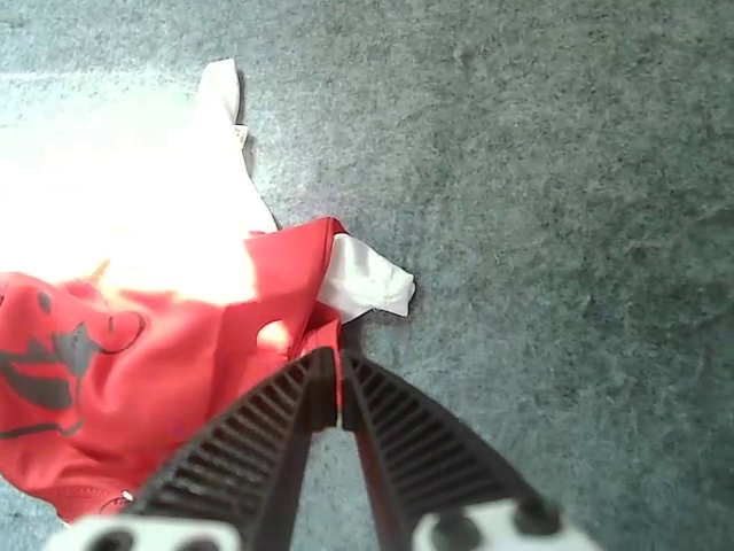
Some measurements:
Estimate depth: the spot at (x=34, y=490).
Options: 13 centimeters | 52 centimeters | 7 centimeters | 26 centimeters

26 centimeters

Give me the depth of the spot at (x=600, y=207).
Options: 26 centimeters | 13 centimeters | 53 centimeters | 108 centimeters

26 centimeters

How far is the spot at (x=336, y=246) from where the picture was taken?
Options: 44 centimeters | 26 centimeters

26 centimeters

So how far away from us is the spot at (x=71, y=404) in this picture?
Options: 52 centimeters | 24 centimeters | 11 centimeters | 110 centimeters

24 centimeters

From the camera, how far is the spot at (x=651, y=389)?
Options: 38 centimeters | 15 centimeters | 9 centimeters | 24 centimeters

24 centimeters

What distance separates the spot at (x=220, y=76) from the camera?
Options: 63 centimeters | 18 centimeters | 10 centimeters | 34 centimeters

34 centimeters

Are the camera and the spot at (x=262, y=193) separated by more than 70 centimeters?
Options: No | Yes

No

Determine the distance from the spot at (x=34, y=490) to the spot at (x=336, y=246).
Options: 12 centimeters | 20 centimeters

20 centimeters

